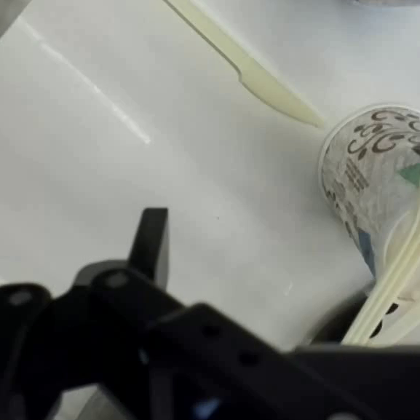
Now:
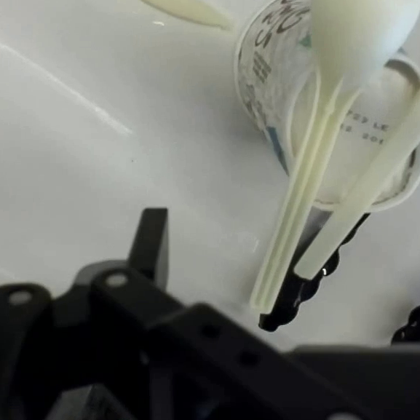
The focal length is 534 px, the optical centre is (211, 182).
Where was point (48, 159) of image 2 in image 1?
[147, 208]
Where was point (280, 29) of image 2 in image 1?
[376, 148]
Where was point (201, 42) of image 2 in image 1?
[296, 134]
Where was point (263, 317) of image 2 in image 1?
hidden
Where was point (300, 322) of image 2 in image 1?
hidden
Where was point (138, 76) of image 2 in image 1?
[238, 153]
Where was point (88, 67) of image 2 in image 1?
[198, 140]
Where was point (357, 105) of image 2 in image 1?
out of view
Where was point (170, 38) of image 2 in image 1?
[271, 128]
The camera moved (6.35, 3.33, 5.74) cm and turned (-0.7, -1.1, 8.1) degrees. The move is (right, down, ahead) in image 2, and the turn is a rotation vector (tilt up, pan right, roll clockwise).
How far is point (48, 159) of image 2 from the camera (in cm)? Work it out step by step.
Match in image 1: (147, 208)
Lens distortion: small
Corrected for the turn = (147, 208) rotated by (0.7, 1.1, -8.1) degrees = (161, 209)
Parallax in x = 161 - 48 = 113 px
Pixels from centre = 161 - 211 = -50 px
Depth = (focal length * move right - pixels from centre * move ahead) / parallax = (534 * 6.35 - (-50) * 5.74) / 113 = (3390.9 - (-287)) / 113 = 3677.9 / 113 = 32.5 cm
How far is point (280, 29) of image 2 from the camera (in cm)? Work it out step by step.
Match in image 1: (376, 148)
Lens distortion: small
Corrected for the turn = (376, 148) rotated by (0.7, 1.1, -8.1) degrees = (380, 117)
Parallax in x = 380 - 280 = 100 px
Pixels from centre = 380 - 211 = 169 px
Depth = (focal length * move right - pixels from centre * move ahead) / parallax = (534 * 6.35 - 169 * 5.74) / 100 = (3390.9 - 970.06) / 100 = 2420.84 / 100 = 24.2 cm
